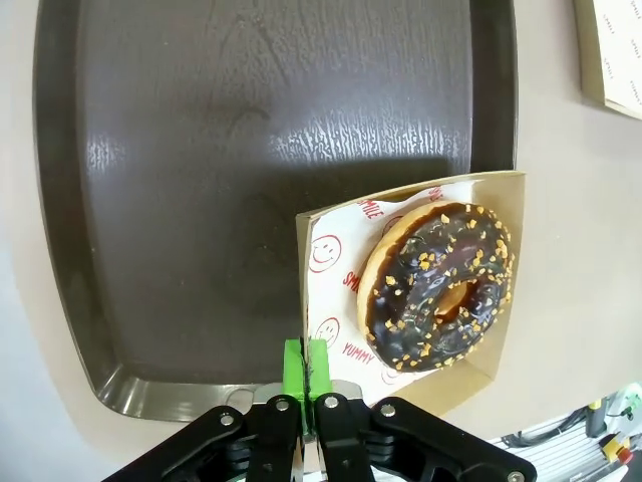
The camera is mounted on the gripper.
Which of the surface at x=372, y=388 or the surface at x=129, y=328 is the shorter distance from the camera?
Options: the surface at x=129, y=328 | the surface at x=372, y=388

the surface at x=372, y=388

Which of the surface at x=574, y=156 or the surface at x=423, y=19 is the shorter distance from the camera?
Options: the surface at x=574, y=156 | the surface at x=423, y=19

the surface at x=423, y=19

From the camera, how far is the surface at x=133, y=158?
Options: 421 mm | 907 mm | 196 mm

196 mm

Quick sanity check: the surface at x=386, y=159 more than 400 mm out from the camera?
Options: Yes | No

No

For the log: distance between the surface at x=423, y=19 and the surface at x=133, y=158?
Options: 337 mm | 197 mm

197 mm

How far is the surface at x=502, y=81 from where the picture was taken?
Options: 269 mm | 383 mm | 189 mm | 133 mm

189 mm

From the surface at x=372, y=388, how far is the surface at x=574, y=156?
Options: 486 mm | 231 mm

231 mm

